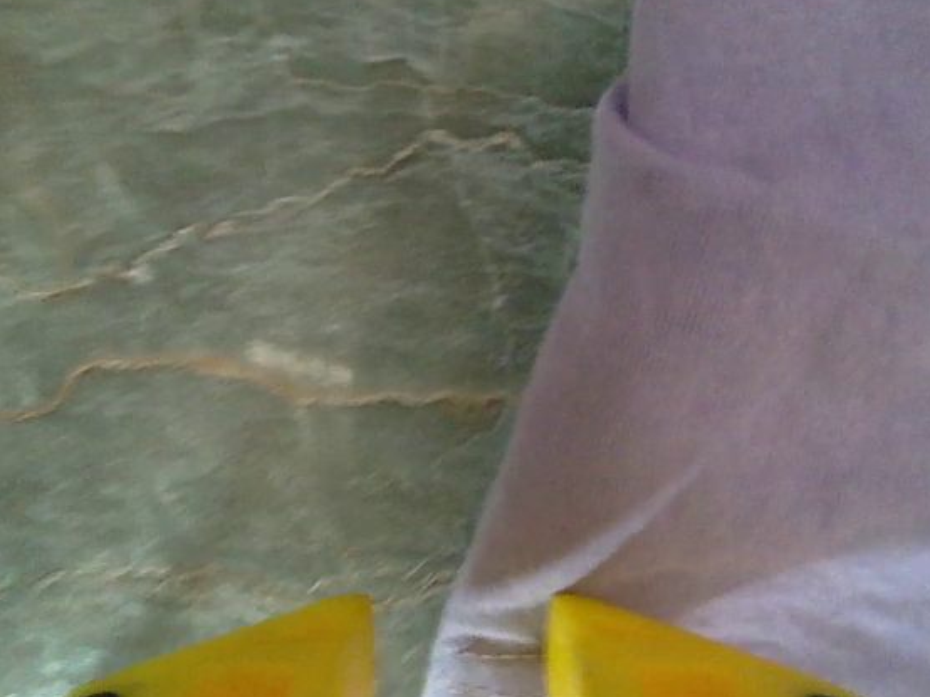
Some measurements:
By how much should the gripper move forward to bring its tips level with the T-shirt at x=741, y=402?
8 millimetres
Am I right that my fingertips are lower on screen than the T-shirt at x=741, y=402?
yes
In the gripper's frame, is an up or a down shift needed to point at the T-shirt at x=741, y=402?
up
